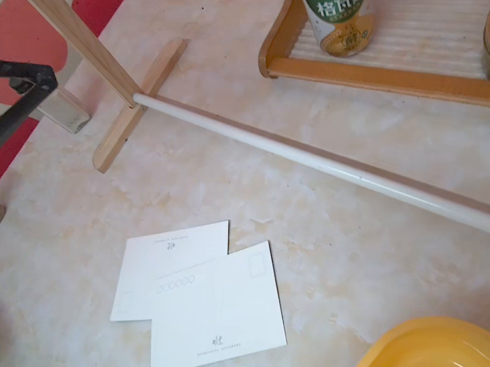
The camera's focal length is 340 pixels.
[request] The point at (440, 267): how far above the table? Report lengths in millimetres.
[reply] 0mm
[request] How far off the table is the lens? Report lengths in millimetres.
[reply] 311mm
